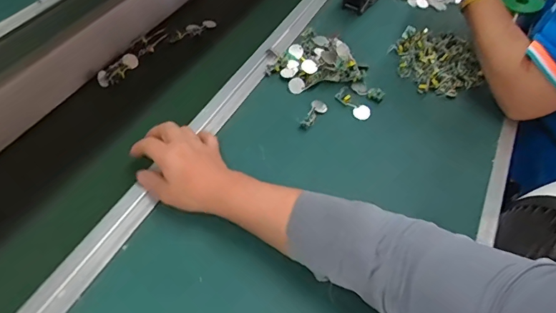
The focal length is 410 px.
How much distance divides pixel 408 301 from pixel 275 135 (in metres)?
0.318

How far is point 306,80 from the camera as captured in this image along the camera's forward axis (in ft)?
2.169

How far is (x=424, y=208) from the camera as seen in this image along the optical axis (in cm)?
55.6

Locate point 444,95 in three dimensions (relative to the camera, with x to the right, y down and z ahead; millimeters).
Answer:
(258, -94, 643)

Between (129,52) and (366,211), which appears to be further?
(129,52)

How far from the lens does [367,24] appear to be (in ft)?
2.541

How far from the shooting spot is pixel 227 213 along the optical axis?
46.1 centimetres

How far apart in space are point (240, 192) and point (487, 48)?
42.8 centimetres

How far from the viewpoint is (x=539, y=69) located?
53.9 centimetres

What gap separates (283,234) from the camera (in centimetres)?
42.9

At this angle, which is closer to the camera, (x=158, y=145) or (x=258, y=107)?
(x=158, y=145)

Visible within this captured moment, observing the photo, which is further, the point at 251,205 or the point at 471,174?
the point at 471,174

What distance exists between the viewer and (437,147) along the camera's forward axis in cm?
59.3

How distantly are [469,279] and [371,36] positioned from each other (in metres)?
0.541

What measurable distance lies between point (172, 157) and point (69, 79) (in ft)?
0.813

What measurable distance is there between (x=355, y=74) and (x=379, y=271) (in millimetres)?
380

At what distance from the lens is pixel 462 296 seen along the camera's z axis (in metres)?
0.305

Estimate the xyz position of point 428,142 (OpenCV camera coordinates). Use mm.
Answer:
(219, -19, 599)

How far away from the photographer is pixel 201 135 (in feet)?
1.836

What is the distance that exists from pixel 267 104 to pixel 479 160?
1.037 feet

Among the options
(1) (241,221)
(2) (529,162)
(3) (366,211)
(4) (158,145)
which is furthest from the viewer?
(2) (529,162)

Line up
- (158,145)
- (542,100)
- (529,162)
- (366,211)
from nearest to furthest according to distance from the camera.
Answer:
(366,211)
(158,145)
(542,100)
(529,162)

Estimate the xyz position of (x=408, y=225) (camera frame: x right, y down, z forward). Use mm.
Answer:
(120, 64, 377)
